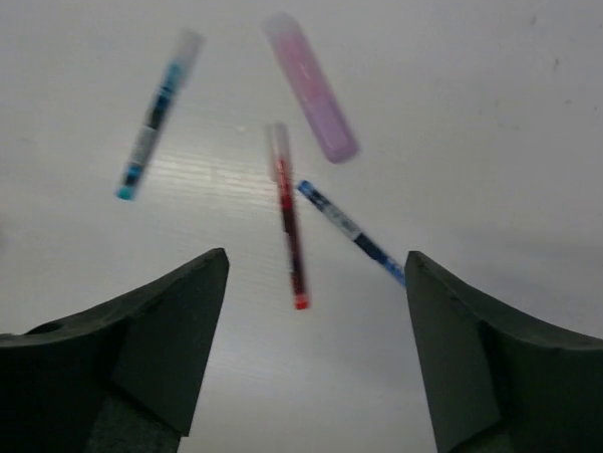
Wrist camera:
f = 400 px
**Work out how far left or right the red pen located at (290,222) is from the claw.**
24 mm to the left

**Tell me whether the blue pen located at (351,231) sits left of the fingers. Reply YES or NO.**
NO

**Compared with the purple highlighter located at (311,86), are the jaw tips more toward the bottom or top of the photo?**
bottom

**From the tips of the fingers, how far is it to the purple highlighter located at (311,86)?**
187 mm

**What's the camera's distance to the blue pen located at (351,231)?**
290 mm

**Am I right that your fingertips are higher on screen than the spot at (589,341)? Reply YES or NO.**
YES

